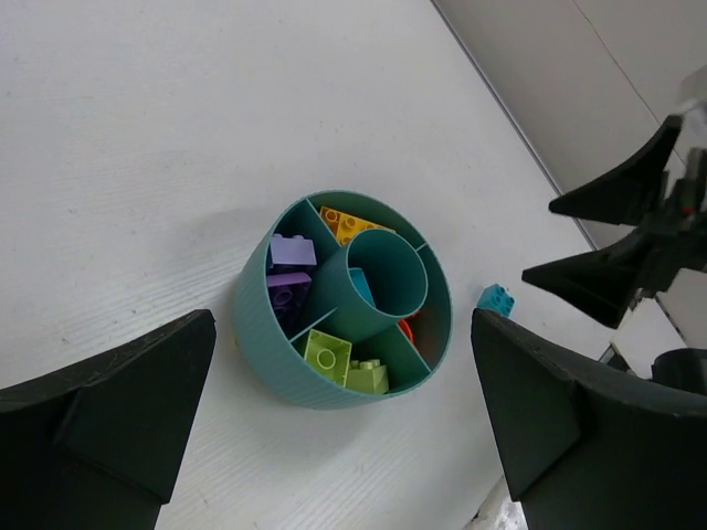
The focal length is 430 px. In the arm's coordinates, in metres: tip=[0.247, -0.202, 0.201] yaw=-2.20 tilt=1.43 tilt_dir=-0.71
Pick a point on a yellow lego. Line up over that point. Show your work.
Yellow lego: at (345, 225)
Where the gripper would land: (208, 415)
Offset right in the picture ~ 0.061 m
Offset up in the picture ~ 0.131 m
Picture right, in the arm's axes = (cos(yaw), sin(yaw)) = (cos(-2.20), sin(-2.20)) = (-0.589, -0.808)
Picture up, in the arm's axes = (-sin(yaw), cos(yaw)) = (0.808, -0.589)
Move = offset right * picture right + offset up * picture up = 0.061 * (-0.589, -0.808) + 0.131 * (0.808, -0.589) = (0.070, -0.126) m
New position = tip + move = (0.247, -0.202) + (0.070, -0.126) = (0.317, -0.328) m
Length of the move = sqrt(0.070**2 + (-0.126)**2) = 0.144 m
Lined up before the move (within 0.02 m)? 0.144 >= 0.02, so no
